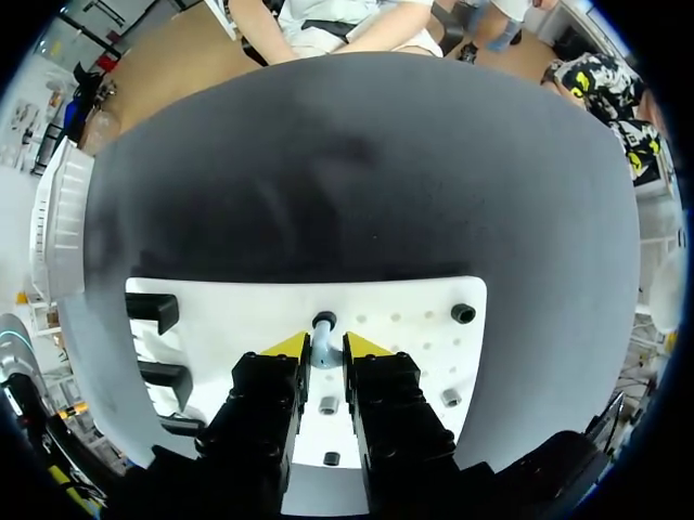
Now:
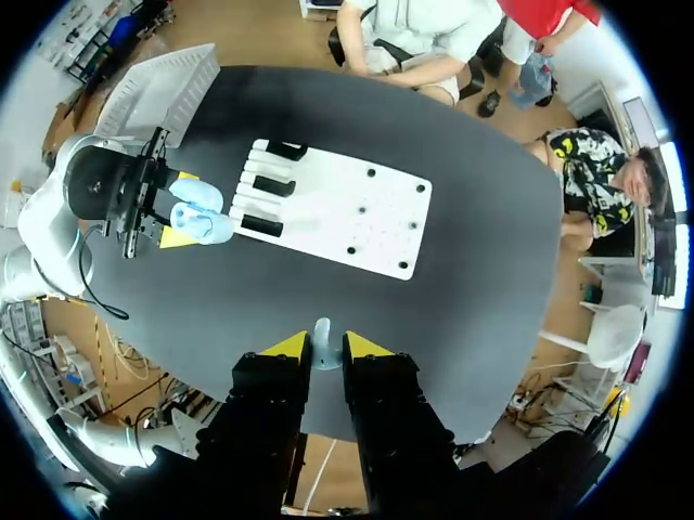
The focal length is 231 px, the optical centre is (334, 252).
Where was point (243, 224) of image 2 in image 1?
[165, 428]
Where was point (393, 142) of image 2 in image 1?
[360, 194]
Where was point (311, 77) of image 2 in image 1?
[175, 115]
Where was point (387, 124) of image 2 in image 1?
[333, 146]
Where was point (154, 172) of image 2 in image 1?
moved
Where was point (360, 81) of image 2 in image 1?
[254, 77]
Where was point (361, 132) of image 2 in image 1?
[275, 198]
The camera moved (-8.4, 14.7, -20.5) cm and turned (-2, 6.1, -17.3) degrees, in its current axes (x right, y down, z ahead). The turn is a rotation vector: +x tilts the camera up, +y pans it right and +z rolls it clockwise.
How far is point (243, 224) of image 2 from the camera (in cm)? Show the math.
In image 1: (165, 428)
Lens distortion: too large to triangulate
Depth ≈ 31.1 cm
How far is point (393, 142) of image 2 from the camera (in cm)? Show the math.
In image 1: (360, 194)
Lens distortion: too large to triangulate
Depth ≈ 34.0 cm
